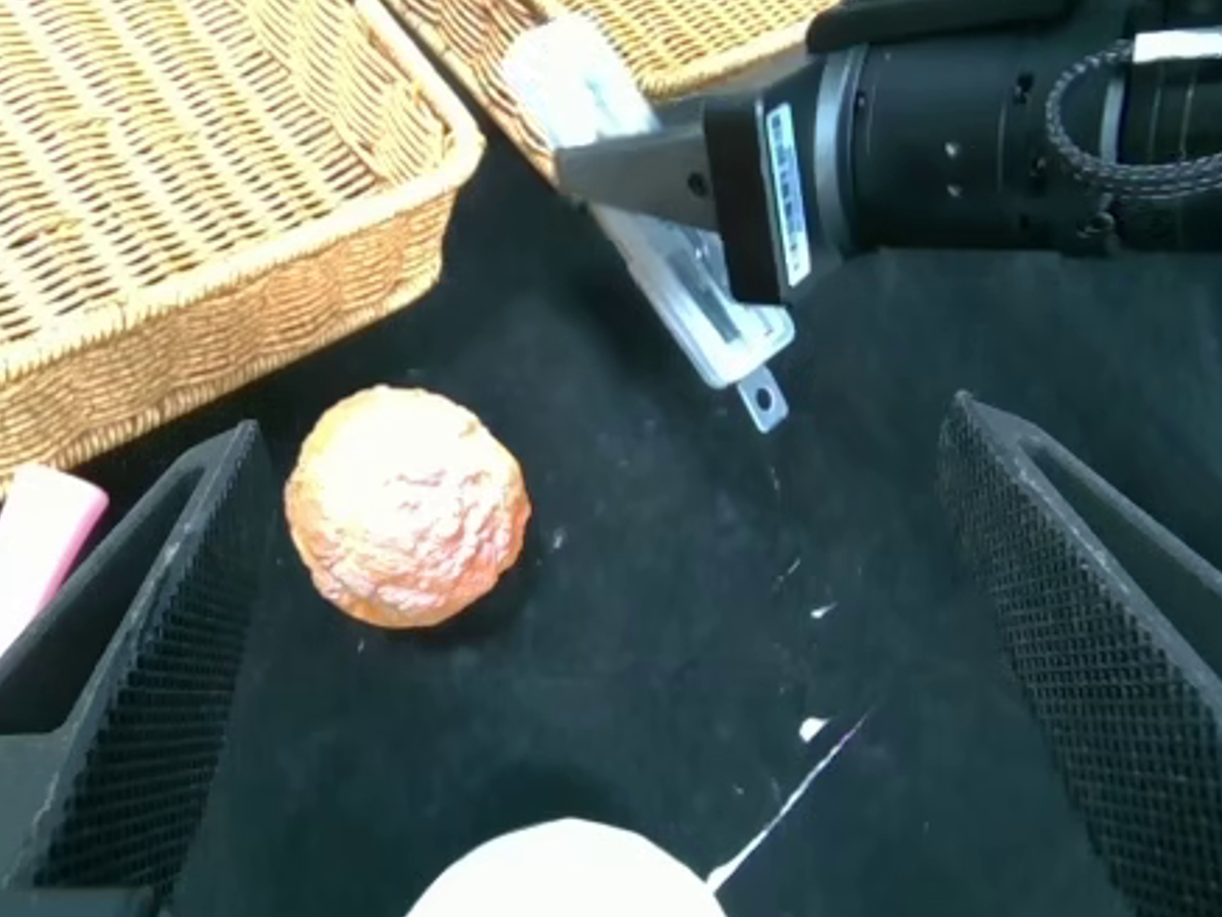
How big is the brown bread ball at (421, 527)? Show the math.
Physical size ~ 7.2 cm
Edge pixels: (317, 423), (485, 591)
Size in pixels = sqrt((485 - 317)**2 + (591 - 423)**2) = 238 px
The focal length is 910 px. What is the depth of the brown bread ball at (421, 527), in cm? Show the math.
Distance = focal length * physical size / size in pixels = 910 * 7.2 / 238 = 27.5 cm
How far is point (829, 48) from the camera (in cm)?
21.6
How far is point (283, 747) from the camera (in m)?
0.265
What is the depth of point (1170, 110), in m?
0.173
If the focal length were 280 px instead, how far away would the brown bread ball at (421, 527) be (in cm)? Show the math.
Distance = focal length * physical size / size in pixels = 280 * 7.2 / 238 = 8.5 cm
